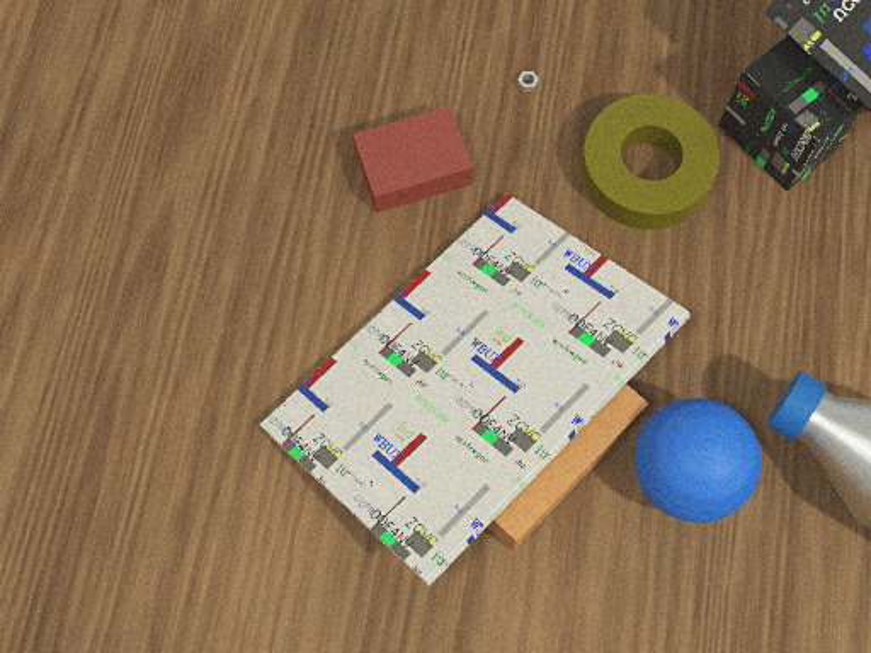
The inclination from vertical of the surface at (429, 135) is 90°.
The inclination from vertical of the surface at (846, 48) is 47°.
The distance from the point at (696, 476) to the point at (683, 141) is 186 mm.
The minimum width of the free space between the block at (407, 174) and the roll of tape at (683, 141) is 57 mm.
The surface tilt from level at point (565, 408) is 19°.
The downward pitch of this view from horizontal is 70°.
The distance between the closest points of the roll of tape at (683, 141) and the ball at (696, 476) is 101 mm.
